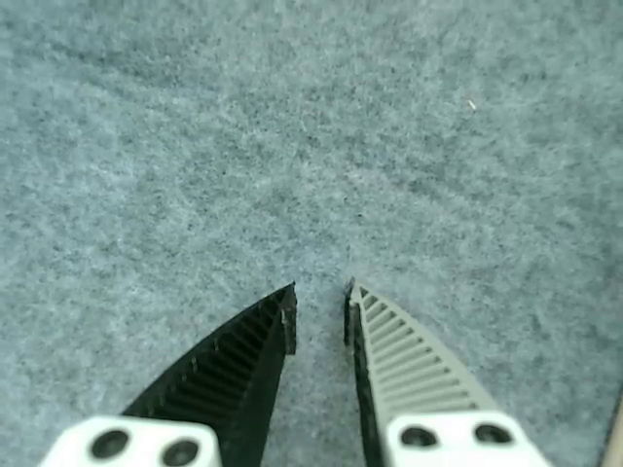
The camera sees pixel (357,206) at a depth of 12.4 centimeters.
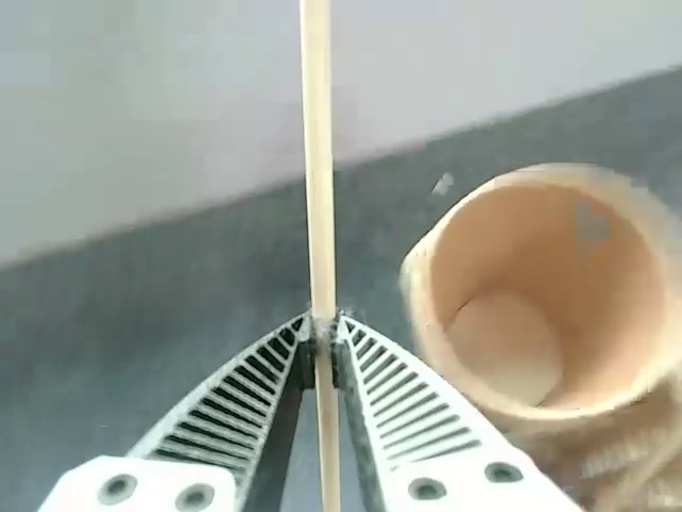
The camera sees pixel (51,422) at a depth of 35.9 centimeters.
